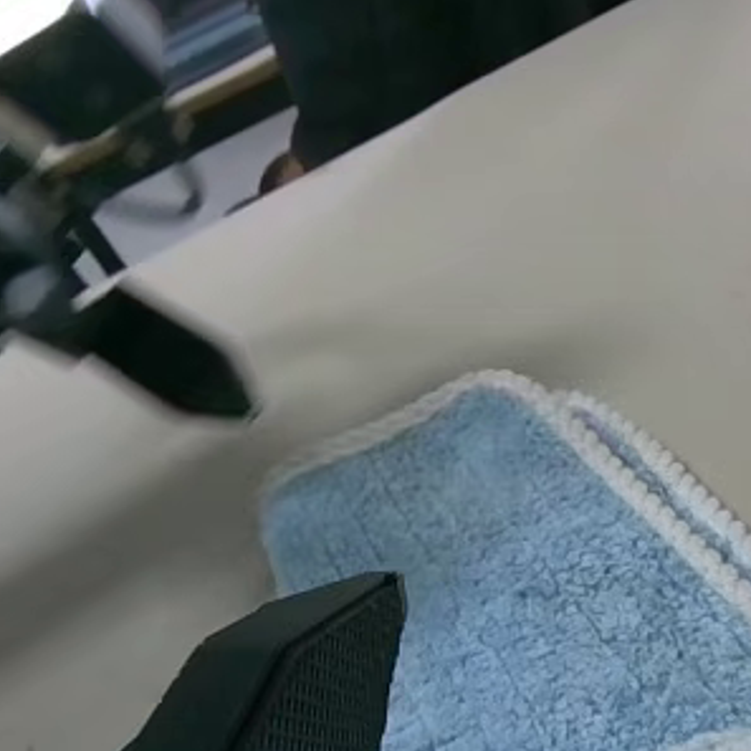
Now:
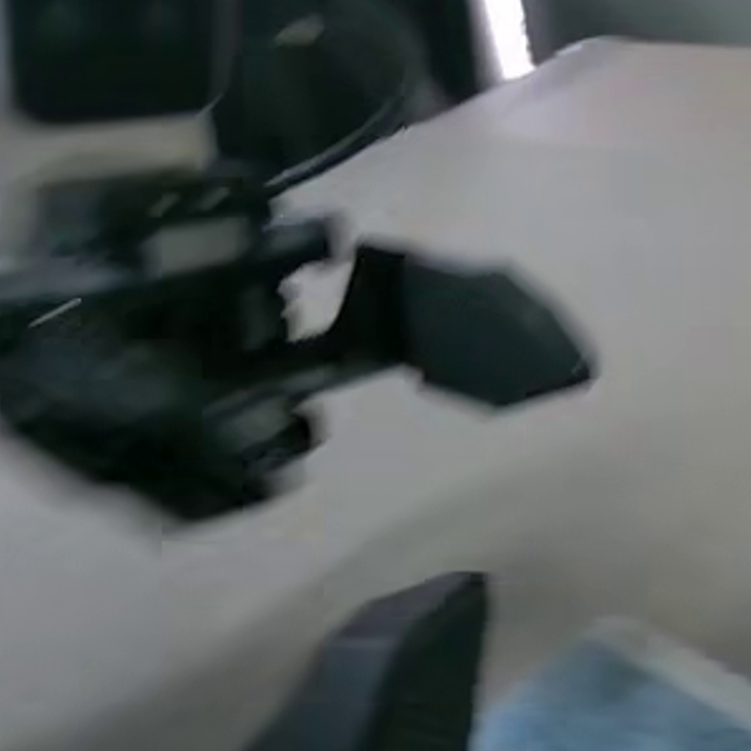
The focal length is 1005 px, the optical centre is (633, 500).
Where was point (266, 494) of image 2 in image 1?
moved
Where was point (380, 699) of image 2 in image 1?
on the gripper
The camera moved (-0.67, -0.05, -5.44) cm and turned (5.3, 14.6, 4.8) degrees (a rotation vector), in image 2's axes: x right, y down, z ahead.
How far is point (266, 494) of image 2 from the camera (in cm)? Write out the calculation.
Same point in image 1: it moved, so can't triangulate
Depth ≈ 21.8 cm
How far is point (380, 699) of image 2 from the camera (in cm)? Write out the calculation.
Same point in image 1: it moves with the camera, so can't triangulate
Depth ≈ 7.1 cm
